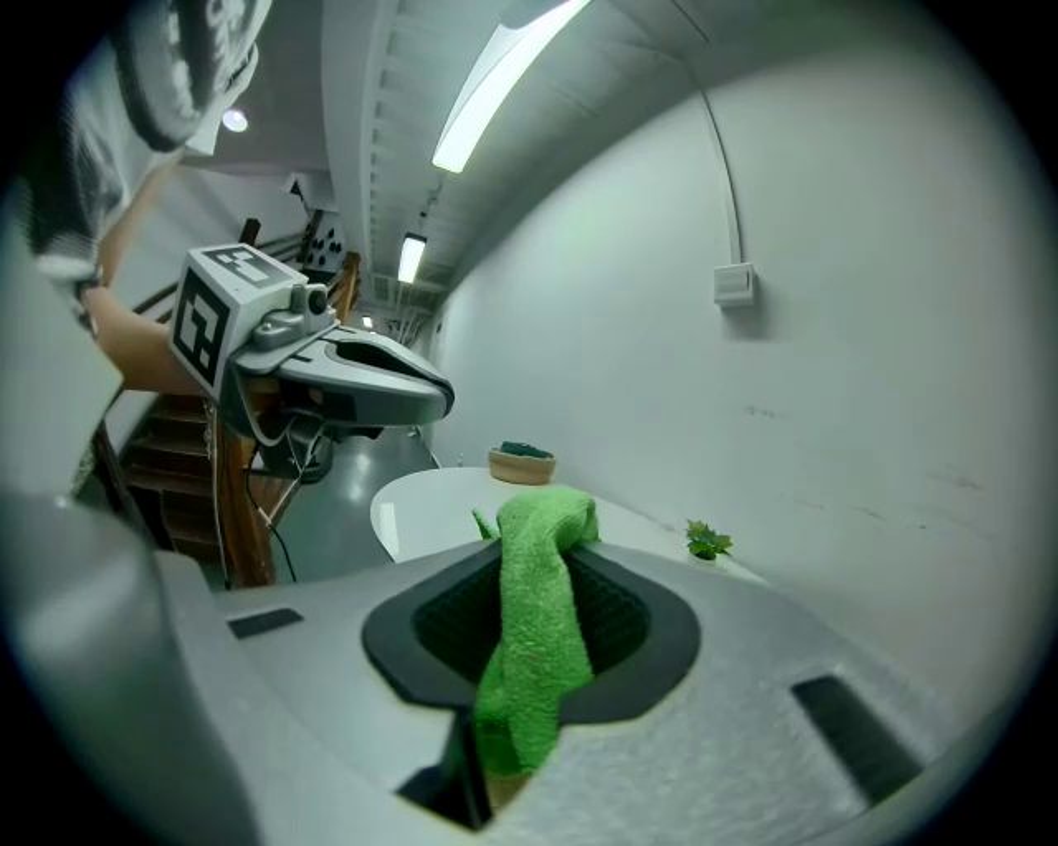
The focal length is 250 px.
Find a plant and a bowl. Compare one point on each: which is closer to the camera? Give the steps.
Plant: pixel (706, 539), depth ≈ 36.2 cm
Bowl: pixel (521, 460), depth ≈ 74.2 cm
Comparison: 36.2 < 74.2
Answer: plant
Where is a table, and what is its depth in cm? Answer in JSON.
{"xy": [430, 494], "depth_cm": 58.5}
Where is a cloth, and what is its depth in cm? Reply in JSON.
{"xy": [539, 627], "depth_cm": 6.4}
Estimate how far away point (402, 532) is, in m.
0.410
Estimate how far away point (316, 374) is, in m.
0.110
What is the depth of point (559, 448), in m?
0.939
